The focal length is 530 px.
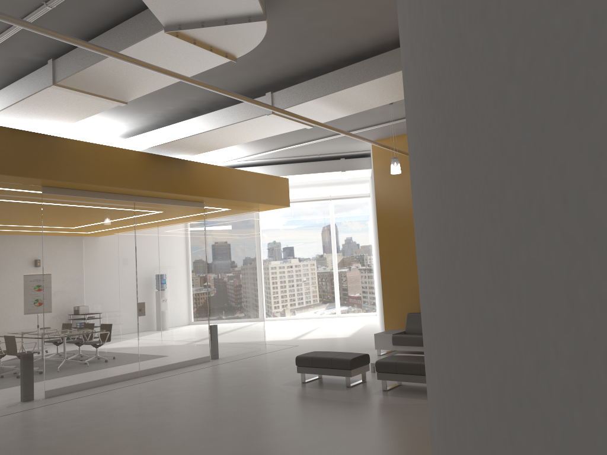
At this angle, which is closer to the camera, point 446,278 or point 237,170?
point 446,278

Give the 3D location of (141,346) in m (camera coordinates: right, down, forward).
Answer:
(-2.92, 2.15, 9.49)

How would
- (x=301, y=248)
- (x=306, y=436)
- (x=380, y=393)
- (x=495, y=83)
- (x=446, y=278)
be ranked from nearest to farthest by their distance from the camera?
(x=495, y=83) < (x=446, y=278) < (x=306, y=436) < (x=380, y=393) < (x=301, y=248)

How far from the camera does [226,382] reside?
845 cm

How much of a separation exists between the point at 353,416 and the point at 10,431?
408 cm

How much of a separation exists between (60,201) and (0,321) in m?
2.07

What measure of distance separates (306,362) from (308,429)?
2.35 m

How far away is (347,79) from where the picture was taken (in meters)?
6.89

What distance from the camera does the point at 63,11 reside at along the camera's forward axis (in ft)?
17.8

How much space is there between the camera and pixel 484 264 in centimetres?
149

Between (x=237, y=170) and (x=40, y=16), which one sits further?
(x=237, y=170)

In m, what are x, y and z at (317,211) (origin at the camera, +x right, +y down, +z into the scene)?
(0.53, -0.59, 19.81)

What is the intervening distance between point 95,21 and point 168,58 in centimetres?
84

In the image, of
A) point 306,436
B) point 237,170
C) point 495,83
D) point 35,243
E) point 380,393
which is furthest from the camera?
point 237,170

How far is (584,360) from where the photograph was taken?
0.84 m

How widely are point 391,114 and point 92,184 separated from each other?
512cm

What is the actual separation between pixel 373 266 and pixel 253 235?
821 cm

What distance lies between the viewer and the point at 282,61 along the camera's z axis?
704 centimetres

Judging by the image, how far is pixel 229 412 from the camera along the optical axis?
258 inches

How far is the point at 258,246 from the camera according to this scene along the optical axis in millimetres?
12299

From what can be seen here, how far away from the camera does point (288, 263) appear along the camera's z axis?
1977 cm

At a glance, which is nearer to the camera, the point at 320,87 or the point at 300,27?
the point at 300,27

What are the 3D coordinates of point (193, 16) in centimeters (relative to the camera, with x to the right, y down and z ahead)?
(-103, -197, 490)
